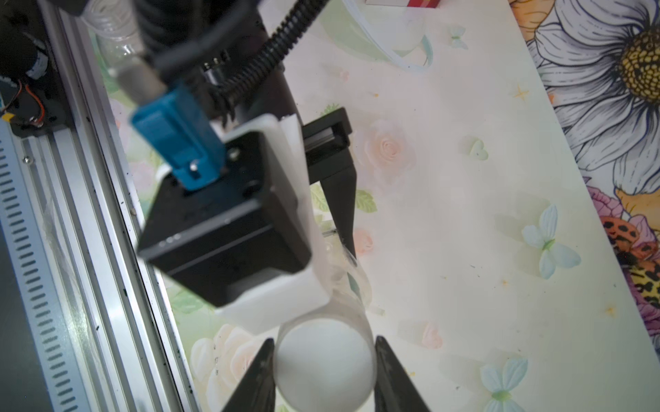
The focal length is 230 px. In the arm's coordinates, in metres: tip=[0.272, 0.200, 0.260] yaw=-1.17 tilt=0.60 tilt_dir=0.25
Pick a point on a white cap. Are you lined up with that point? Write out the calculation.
White cap: at (321, 364)
Spot straight below the gripper: (325, 346)
Error right in the picture ≈ -0.003 m
Error up in the picture ≈ -0.001 m
Picture right, in the arm's axes = (cos(yaw), sin(yaw)) = (cos(-1.17), sin(-1.17)) = (0.390, -0.921)
Picture up, in the arm's axes = (-sin(yaw), cos(yaw)) = (0.921, 0.390)
Move = error right · picture right + error up · picture up = -0.003 · (0.390, -0.921) + (-0.001) · (0.921, 0.390) = (-0.002, 0.002) m
New position = tip + move = (0.272, 0.200) + (-0.002, 0.002) = (0.270, 0.202) m
Length of the move = √((-0.002)² + 0.002²) = 0.003 m
Lined up (within 0.02 m)? 0.003 < 0.02, so yes
